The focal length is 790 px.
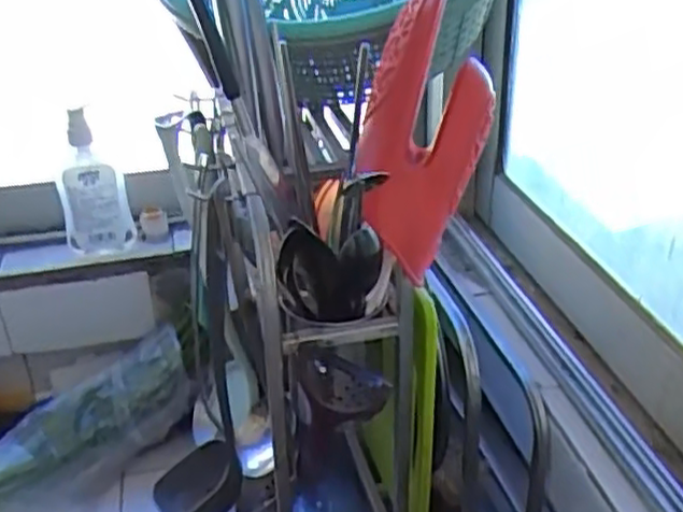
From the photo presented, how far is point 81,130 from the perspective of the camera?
767 millimetres

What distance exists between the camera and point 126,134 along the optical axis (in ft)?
2.535

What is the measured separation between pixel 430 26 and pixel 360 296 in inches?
6.64

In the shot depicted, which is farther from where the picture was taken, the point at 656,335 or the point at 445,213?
the point at 656,335

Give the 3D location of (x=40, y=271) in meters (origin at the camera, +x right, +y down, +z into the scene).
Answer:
(-0.303, 0.016, 0.809)

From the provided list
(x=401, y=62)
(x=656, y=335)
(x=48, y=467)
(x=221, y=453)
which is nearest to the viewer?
(x=401, y=62)

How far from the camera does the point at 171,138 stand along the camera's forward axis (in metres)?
0.642

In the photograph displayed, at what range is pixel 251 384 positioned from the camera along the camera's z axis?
0.703 meters

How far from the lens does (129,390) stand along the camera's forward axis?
80.8 cm

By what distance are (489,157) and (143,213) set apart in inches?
14.42

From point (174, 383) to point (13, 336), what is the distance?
0.594 feet

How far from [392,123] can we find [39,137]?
436 millimetres

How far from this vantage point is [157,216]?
842mm

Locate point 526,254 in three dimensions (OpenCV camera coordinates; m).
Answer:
(0.182, -0.002, 0.772)

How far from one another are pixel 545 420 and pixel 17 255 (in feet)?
1.800

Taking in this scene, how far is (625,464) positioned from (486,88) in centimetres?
27.3

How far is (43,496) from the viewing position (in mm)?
762

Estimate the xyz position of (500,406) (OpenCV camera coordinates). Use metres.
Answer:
(0.147, 0.139, 0.726)

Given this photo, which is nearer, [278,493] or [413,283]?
[413,283]

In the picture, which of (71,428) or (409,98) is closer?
(409,98)

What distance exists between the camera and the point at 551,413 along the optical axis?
616 mm

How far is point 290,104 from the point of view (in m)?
0.503

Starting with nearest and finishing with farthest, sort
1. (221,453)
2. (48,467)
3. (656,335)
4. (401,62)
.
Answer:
1. (401,62)
2. (656,335)
3. (221,453)
4. (48,467)
